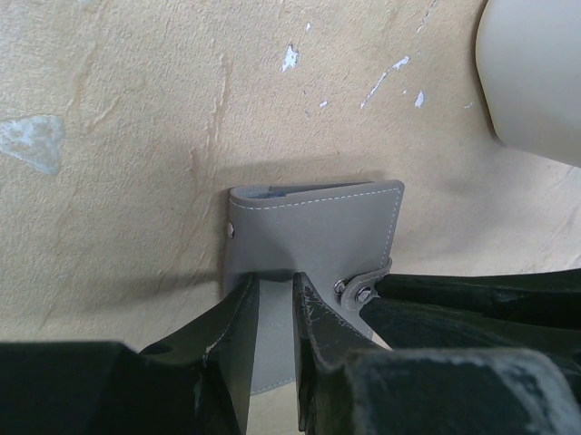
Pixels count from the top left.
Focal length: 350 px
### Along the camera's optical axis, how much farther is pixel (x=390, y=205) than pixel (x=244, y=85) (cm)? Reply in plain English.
by 3.4 centimetres

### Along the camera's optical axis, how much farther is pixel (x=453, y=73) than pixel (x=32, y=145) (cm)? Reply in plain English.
by 6.8 centimetres

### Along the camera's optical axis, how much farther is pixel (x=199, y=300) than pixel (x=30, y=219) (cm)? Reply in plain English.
by 4.4 centimetres

